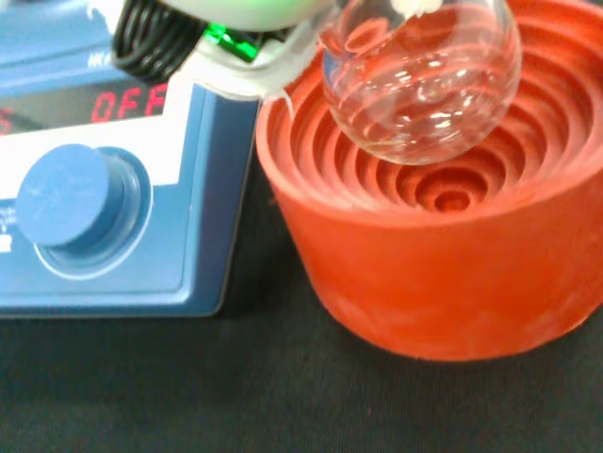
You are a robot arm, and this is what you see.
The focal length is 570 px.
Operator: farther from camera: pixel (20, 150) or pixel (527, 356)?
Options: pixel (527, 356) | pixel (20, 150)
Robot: pixel (20, 150)
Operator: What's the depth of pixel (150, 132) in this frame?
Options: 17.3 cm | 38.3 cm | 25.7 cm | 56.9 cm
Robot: 17.3 cm
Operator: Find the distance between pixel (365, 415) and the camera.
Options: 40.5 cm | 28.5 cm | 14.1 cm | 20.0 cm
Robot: 14.1 cm
